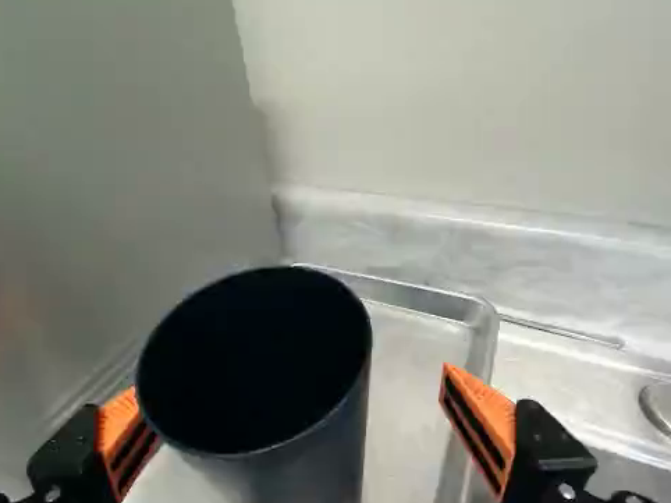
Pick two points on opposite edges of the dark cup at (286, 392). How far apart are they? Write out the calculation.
Actual size ~ 8.1 cm
Endpoints: (209, 476), (364, 308)
Size in the image = sqrt((364 - 209)**2 + (476 - 308)**2) = 229 px
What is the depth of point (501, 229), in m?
0.307
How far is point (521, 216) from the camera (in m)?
0.306
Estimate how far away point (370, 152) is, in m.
0.341
